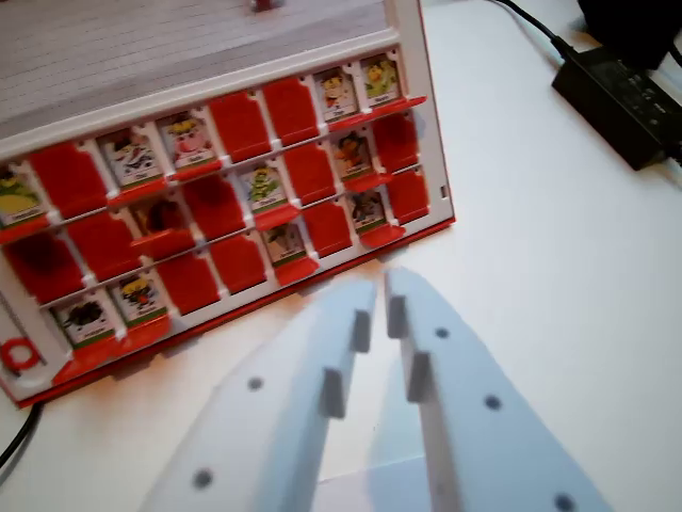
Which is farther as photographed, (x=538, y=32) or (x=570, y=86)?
(x=538, y=32)

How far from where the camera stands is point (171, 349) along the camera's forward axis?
0.244m

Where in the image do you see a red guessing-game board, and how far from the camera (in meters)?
(229,181), 0.224 meters

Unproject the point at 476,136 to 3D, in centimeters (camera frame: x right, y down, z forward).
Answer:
(11.8, -9.8, 33.2)

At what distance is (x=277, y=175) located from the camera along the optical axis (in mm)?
237

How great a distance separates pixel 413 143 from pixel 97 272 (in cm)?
21.1

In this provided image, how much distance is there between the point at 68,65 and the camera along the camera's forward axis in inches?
7.26

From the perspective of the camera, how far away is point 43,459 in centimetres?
21.3

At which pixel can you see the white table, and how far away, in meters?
[554,277], 0.269 meters

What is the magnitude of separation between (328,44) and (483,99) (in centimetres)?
19.4

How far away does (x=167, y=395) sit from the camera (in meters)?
0.231

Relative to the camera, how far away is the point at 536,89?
14.16 inches

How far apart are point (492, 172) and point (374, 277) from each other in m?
0.142

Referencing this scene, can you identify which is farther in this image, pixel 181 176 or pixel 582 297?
pixel 582 297

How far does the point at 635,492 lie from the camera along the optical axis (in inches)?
8.08

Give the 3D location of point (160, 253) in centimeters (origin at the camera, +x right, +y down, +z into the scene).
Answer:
(-10.6, 0.5, 21.3)

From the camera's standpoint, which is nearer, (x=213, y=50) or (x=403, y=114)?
(x=213, y=50)

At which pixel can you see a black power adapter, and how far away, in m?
(623, 100), 0.312 m

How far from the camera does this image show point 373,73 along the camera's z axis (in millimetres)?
239

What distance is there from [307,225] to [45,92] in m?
0.153
